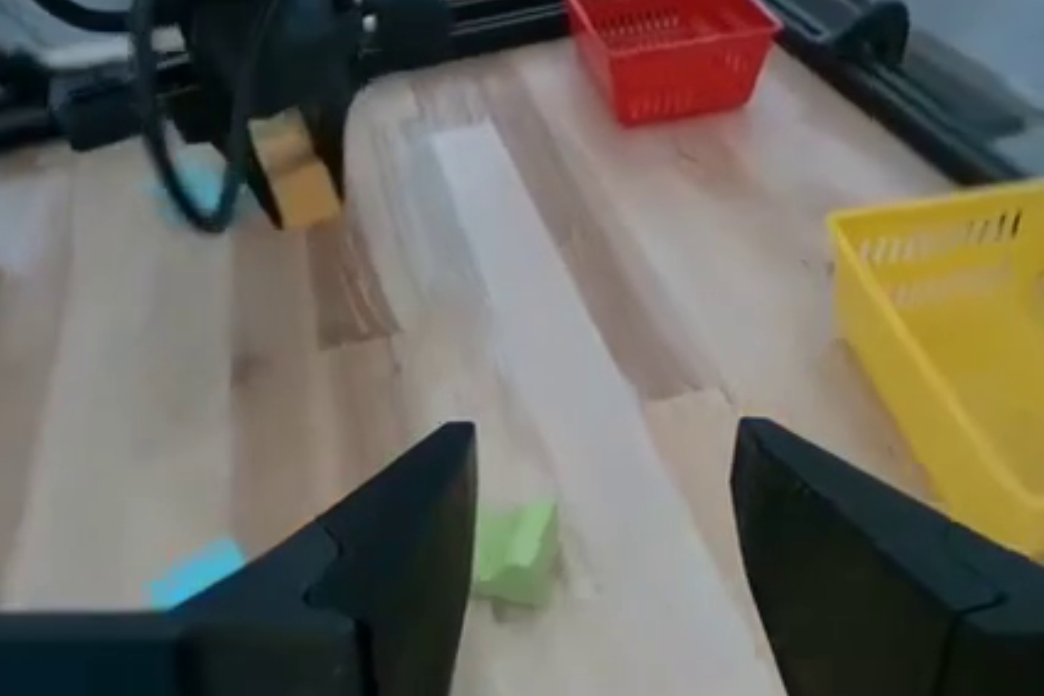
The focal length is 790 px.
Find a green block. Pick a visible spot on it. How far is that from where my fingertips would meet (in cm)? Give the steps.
Where the fingertips would meet: at (609, 455), depth: about 10.9 cm
Green block: at (515, 533), depth: about 27.3 cm
Ahead = object depth - fingertip depth = 27.3 - 10.9 = 16.4 cm
Right of the fingertips: about -1.6 cm
Down from the fingertips: about 5.5 cm
Distance = sqrt(ahead^2 + right^2 + down^2) = sqrt(16.4^2 + (-1.6)^2 + 5.5^2) = 17.4 cm
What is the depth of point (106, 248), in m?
0.47
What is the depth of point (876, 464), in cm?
31.5
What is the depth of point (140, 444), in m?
0.35
